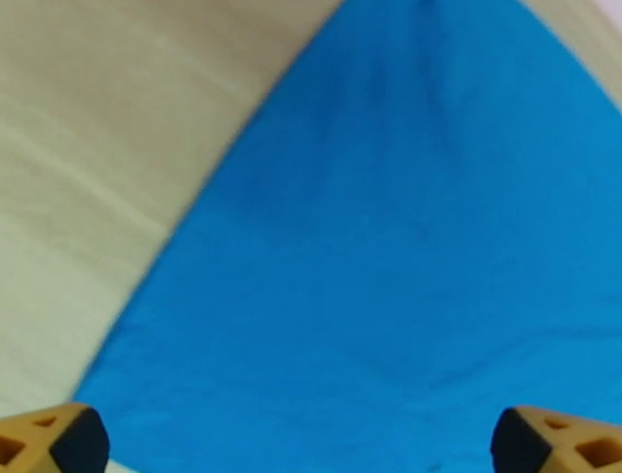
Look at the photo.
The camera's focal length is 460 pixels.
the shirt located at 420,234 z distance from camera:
296 millimetres.
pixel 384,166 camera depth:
290 millimetres.
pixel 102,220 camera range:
243 millimetres.
